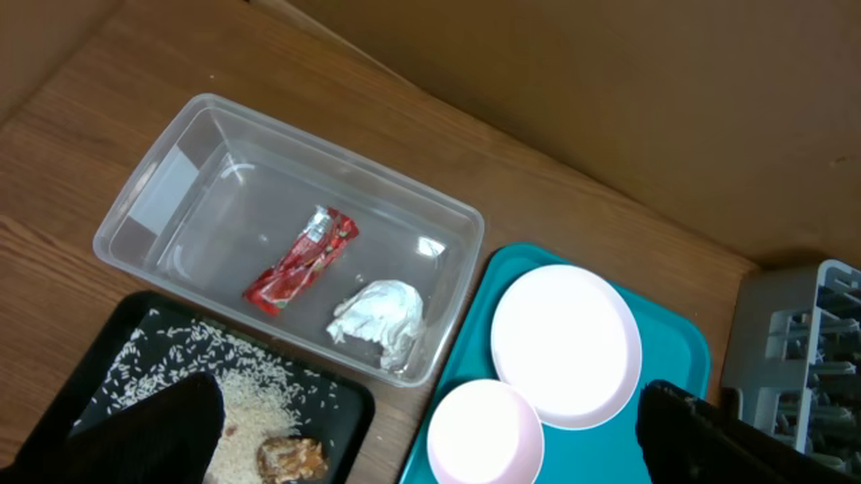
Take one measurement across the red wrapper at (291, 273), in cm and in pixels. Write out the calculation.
Physical size ~ 13.0 cm
Opposite edges: (262, 308), (342, 214)
Apparent size = sqrt((342 - 262)**2 + (308 - 214)**2) = 123 px
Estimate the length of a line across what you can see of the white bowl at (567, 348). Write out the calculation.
Physical size ~ 18.9 cm
Opposite edges: (510, 287), (626, 403)
Apparent size = sqrt((626 - 510)**2 + (403 - 287)**2) = 164 px
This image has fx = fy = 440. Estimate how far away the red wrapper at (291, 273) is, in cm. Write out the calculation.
Distance from the camera = focal length * physical size / apparent size = 440 * 13.0 / 123 = 46.5 cm
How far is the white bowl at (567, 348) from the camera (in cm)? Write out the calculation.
Distance from the camera = focal length * physical size / apparent size = 440 * 18.9 / 164 = 50.7 cm
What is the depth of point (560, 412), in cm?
49.8
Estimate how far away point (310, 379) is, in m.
0.465
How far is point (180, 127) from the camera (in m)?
0.415
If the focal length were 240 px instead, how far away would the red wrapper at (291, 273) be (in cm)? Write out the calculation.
Distance from the camera = focal length * physical size / apparent size = 240 * 13.0 / 123 = 25.4 cm
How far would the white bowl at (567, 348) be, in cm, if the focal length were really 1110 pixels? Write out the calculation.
Distance from the camera = focal length * physical size / apparent size = 1110 * 18.9 / 164 = 127.9 cm
